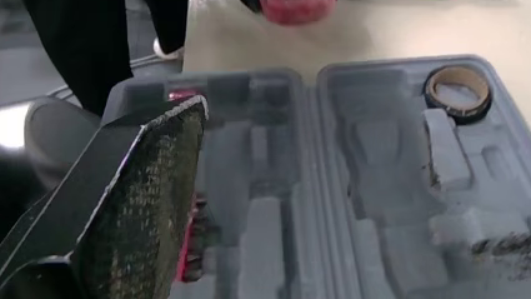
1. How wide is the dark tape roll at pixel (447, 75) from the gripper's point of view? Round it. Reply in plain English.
In reality, the dark tape roll at pixel (447, 75) is 0.04 m wide.
